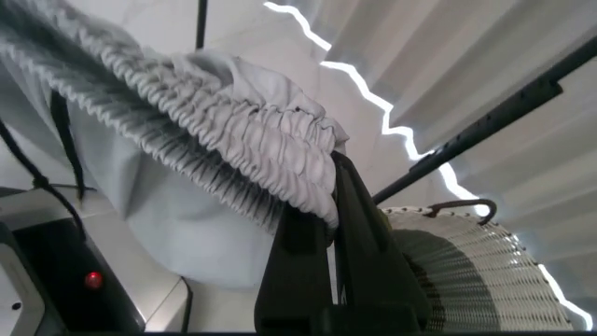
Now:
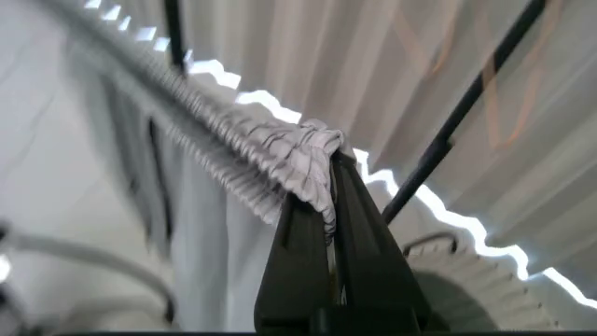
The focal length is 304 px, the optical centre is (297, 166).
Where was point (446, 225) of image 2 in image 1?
[455, 196]
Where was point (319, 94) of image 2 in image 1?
[360, 24]
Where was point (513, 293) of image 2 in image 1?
[528, 280]
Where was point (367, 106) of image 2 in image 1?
[410, 50]
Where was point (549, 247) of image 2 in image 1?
[551, 245]
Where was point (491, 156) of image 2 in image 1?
[531, 137]
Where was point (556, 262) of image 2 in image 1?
[550, 261]
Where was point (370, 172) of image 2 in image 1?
[391, 126]
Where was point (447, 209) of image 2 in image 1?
[458, 183]
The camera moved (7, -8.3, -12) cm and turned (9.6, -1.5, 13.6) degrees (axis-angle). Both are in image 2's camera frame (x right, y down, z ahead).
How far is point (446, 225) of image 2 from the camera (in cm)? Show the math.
In image 1: (455, 196)
Lens distortion: small
Corrected for the turn = (455, 196) rotated by (-9.6, 1.5, -13.6) degrees = (477, 208)
Shift in x = 477 − 446 = 31 px
Pixels from centre = 477 − 297 = 180 px
Depth = (focal length × move right − pixels from centre × move ahead) ÷ shift = (304 × 7 − 180 × (-12)) ÷ 31 = (2128 − (-2160)) ÷ 31 = 4288 ÷ 31 = 138.3 cm
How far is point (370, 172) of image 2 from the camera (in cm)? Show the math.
In image 1: (391, 126)
Lens distortion: small
Corrected for the turn = (391, 126) rotated by (-9.6, 1.5, -13.6) degrees = (392, 155)
Shift in x = 392 − 370 = 22 px
Pixels from centre = 392 − 297 = 95 px
Depth = (focal length × move right − pixels from centre × move ahead) ÷ shift = (304 × 7 − 95 × (-12)) ÷ 22 = (2128 − (-1140)) ÷ 22 = 3268 ÷ 22 = 148.5 cm
